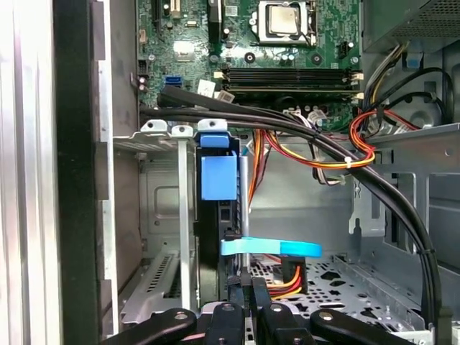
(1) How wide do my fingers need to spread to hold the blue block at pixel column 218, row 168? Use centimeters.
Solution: 2.1 cm.
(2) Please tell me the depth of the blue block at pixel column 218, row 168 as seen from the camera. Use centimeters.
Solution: 16.9 cm.
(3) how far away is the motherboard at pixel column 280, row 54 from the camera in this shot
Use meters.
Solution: 0.310 m.
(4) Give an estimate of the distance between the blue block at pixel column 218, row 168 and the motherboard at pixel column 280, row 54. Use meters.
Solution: 0.201 m.
